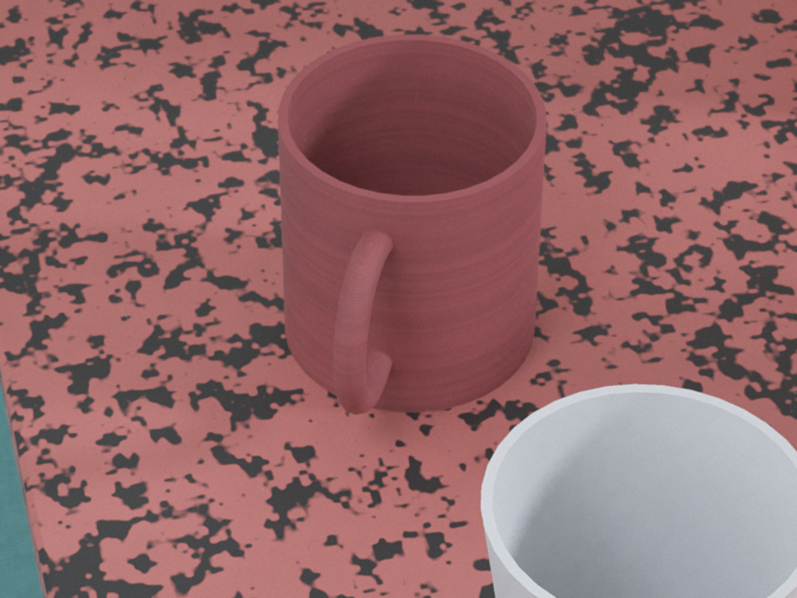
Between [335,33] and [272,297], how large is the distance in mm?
151

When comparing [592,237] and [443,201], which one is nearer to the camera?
[443,201]

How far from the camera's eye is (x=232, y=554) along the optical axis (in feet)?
2.560

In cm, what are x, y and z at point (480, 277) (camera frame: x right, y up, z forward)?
(2.6, 0.7, 79.4)

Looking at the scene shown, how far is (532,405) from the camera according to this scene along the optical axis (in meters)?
0.828

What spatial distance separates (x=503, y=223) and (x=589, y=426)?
0.105 meters

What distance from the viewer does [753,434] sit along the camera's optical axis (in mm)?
688

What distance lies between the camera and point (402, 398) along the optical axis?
0.821 m

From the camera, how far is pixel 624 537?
0.725 metres

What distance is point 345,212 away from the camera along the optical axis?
77.5cm

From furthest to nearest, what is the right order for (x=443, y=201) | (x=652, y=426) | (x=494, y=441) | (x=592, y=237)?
1. (x=592, y=237)
2. (x=494, y=441)
3. (x=443, y=201)
4. (x=652, y=426)

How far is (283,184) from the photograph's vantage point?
2.623 feet

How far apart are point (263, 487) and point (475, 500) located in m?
0.067

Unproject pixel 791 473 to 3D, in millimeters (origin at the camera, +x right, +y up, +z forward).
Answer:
(104, -46, 678)

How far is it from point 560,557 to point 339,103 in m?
0.188

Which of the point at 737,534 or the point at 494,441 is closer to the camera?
the point at 737,534

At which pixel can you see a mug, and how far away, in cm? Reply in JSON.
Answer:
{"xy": [410, 250], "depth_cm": 77.8}

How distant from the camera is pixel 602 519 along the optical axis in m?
0.720
